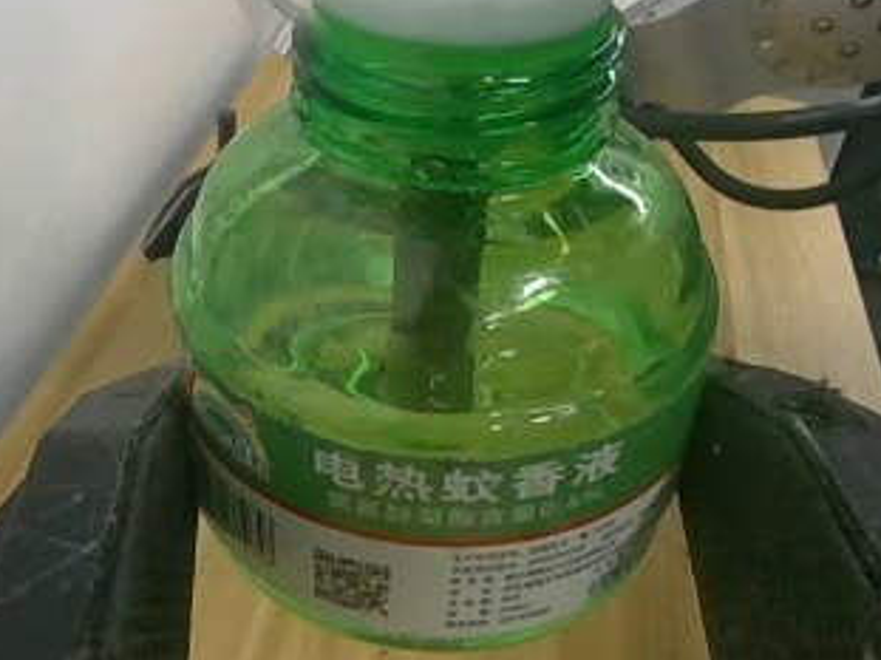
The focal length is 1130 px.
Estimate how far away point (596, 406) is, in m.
0.077
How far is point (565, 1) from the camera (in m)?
0.070
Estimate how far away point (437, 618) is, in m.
0.085
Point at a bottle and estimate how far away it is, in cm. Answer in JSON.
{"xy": [420, 499], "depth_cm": 7.8}
